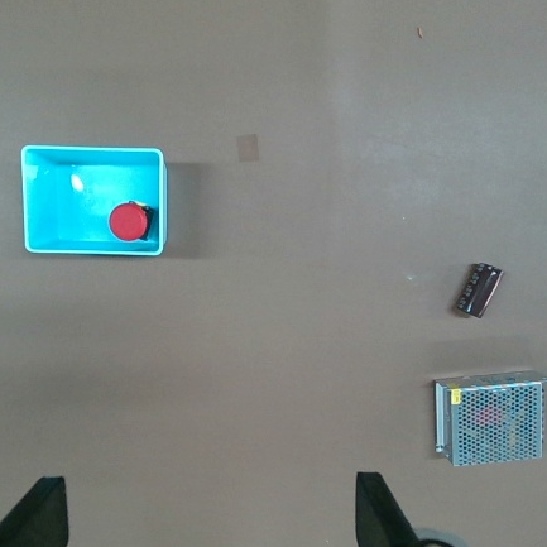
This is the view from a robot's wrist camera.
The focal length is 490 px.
Q: To reach the red cap at (128, 219), how far do I go left or right, up or down, forward or back?
[a] right by 10.9 centimeters, down by 11.6 centimeters and forward by 34.2 centimeters
[b] left by 10.9 centimeters, down by 11.6 centimeters and forward by 34.2 centimeters
[c] left by 10.9 centimeters, up by 11.6 centimeters and forward by 34.2 centimeters
[d] right by 10.9 centimeters, up by 11.6 centimeters and forward by 34.2 centimeters
A: [c]
